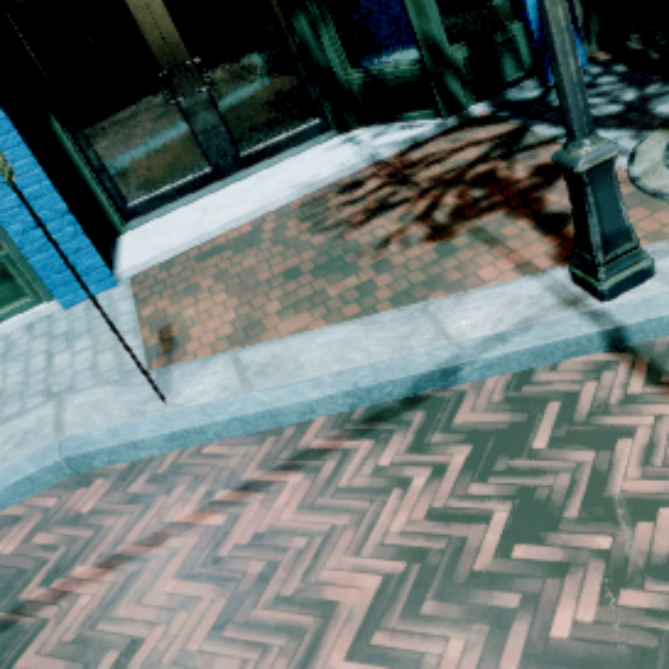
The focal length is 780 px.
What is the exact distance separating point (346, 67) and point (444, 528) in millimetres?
5860

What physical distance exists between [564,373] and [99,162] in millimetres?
5595

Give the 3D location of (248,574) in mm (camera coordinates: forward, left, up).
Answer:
(3978, 396, -1195)

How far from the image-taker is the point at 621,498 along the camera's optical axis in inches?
132

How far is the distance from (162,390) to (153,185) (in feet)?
11.5

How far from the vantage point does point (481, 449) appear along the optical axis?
4.01 meters

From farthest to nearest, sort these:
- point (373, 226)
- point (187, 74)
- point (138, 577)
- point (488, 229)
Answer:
point (187, 74) → point (373, 226) → point (488, 229) → point (138, 577)

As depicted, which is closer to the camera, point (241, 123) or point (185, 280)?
point (185, 280)

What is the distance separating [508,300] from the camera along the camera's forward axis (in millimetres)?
4804

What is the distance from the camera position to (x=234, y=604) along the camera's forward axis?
3.86 m

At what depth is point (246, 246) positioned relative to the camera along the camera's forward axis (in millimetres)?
7239

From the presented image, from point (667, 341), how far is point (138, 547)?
3.12m

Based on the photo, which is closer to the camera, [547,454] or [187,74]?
[547,454]

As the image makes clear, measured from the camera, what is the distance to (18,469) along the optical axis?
5439mm

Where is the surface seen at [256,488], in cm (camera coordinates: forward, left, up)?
(453, 41, -87)

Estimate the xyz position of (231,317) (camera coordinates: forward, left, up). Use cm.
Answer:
(616, 71, 11)

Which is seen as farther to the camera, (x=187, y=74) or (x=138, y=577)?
(x=187, y=74)

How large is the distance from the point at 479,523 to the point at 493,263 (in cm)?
222

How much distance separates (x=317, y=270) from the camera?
6274 mm

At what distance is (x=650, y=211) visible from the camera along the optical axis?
5036mm

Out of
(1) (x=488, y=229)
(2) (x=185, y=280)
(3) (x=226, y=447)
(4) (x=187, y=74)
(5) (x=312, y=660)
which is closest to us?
(5) (x=312, y=660)

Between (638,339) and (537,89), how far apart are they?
14.4 ft

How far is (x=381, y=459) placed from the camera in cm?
427
